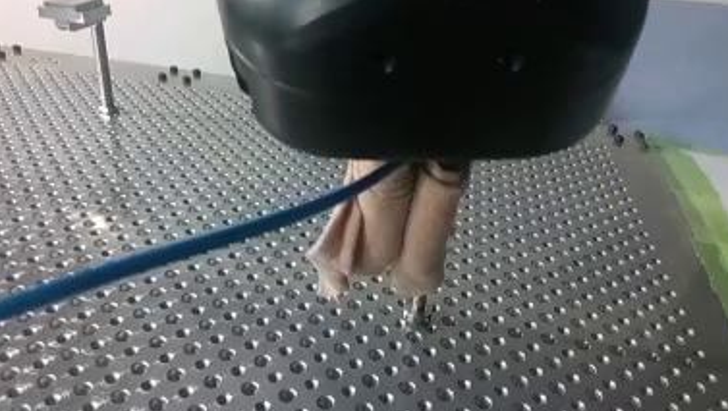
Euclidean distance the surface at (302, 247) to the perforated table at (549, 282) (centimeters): 18
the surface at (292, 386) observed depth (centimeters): 31
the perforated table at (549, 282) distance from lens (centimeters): 41
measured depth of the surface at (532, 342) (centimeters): 35
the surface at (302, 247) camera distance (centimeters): 42
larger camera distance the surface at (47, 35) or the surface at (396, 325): surface at (47, 35)
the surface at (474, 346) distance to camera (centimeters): 35
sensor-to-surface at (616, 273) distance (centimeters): 43
